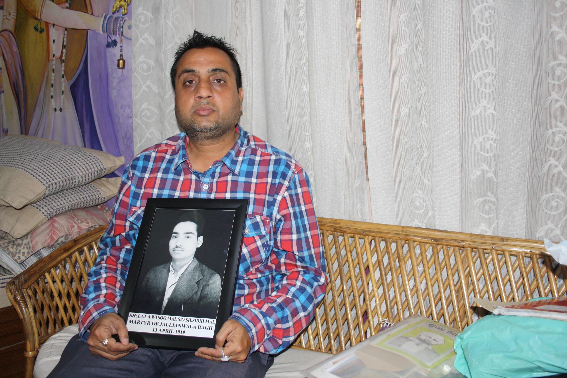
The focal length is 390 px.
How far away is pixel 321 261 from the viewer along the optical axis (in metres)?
1.11

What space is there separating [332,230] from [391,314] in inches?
12.0

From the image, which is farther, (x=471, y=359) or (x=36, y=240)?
(x=36, y=240)

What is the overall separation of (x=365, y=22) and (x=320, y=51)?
0.53 feet

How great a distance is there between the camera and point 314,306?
3.45 ft

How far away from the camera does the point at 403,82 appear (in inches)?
44.8

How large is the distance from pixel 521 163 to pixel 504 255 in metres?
0.25

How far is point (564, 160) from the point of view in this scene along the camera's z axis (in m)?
0.99

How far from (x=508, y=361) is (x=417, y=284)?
0.41m

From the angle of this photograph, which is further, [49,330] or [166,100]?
[166,100]

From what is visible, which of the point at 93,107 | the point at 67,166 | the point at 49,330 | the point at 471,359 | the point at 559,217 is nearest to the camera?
the point at 471,359

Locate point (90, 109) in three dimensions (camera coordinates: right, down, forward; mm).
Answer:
(-956, -392, 1929)

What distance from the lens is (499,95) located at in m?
1.06

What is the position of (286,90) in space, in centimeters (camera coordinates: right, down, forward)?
(1, -34, 133)

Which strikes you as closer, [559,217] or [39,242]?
[559,217]

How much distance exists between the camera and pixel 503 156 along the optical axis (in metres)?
1.07

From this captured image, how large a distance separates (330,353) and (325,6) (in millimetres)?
1075

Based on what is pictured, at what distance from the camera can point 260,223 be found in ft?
3.60

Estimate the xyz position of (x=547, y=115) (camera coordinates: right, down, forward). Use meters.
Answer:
(0.68, -0.19, 1.00)

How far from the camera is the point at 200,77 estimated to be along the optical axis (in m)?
1.21

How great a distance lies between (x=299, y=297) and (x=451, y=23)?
0.86 meters

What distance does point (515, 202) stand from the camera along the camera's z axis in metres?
1.07

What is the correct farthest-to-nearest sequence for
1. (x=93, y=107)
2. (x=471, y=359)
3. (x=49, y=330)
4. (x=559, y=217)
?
(x=93, y=107) → (x=49, y=330) → (x=559, y=217) → (x=471, y=359)
